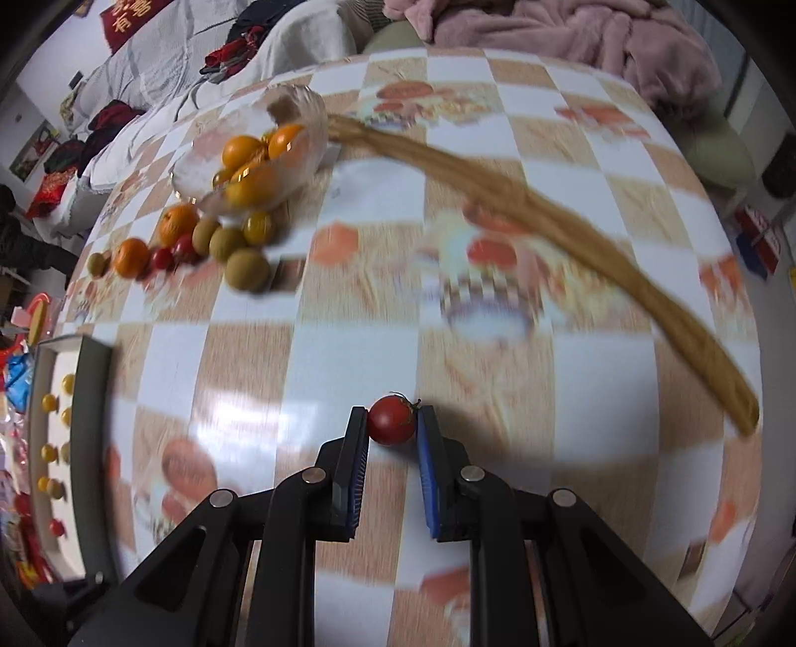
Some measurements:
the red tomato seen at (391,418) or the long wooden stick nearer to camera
The red tomato.

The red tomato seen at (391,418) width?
0.7 in.

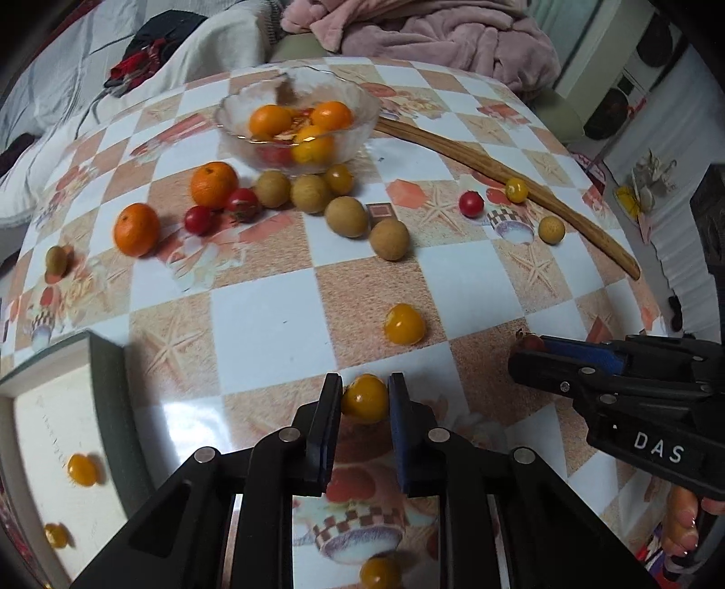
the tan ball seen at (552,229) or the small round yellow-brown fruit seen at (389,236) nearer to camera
The small round yellow-brown fruit.

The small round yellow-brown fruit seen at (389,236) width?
0.9 in.

